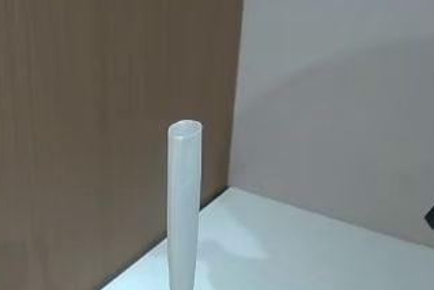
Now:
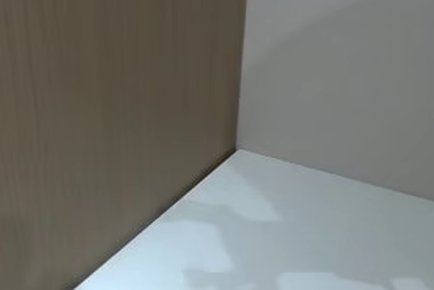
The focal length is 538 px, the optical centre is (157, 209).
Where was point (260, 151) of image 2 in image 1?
[252, 189]
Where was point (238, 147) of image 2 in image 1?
[230, 184]
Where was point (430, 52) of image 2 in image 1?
[409, 103]
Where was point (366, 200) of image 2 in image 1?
[349, 240]
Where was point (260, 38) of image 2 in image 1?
[251, 83]
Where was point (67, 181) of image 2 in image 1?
[62, 216]
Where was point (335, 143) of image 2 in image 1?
[321, 184]
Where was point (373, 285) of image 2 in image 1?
out of view
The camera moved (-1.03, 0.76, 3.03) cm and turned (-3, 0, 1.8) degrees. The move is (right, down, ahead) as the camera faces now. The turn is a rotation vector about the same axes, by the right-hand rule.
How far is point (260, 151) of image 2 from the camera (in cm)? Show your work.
Match in image 1: (252, 189)
Lens distortion: small
Corrected for the turn = (252, 189) rotated by (3, 0, -1.8) degrees = (251, 158)
Parallax in x = 251 - 260 = -9 px, too small to triangulate
Estimated depth ~ 76.0 cm
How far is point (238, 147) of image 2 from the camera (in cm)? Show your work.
Match in image 1: (230, 184)
Lens distortion: small
Corrected for the turn = (230, 184) rotated by (3, 0, -1.8) degrees = (229, 153)
Parallax in x = 229 - 238 = -9 px, too small to triangulate
Estimated depth ~ 77.7 cm
